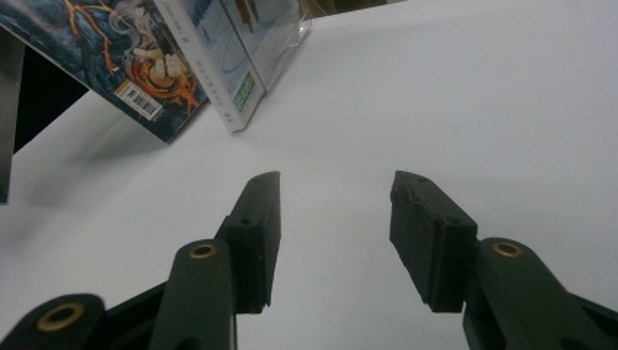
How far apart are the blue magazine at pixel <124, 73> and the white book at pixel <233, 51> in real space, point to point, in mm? around 114 mm
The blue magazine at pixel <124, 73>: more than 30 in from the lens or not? no
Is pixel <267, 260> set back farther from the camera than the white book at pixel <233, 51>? no
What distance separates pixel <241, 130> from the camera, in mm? around 298 mm
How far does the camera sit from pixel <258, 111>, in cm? around 31.0 cm
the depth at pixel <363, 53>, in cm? around 31.6 cm
